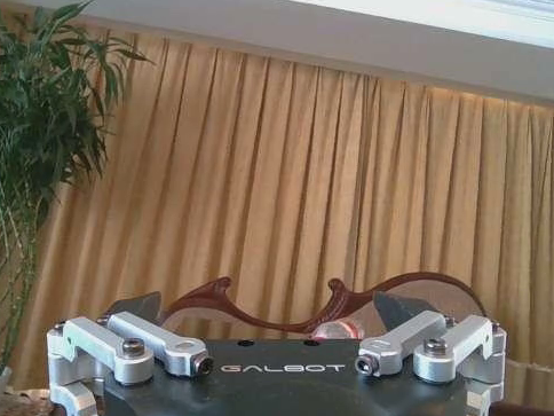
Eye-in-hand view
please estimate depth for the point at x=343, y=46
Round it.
Roughly 2.6 m.
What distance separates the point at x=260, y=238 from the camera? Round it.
Roughly 2.8 m from the viewpoint.
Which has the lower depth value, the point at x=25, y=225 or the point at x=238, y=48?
Closer: the point at x=25, y=225
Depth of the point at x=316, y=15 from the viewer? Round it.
2.3 m or so.
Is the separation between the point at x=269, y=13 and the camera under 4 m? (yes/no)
yes
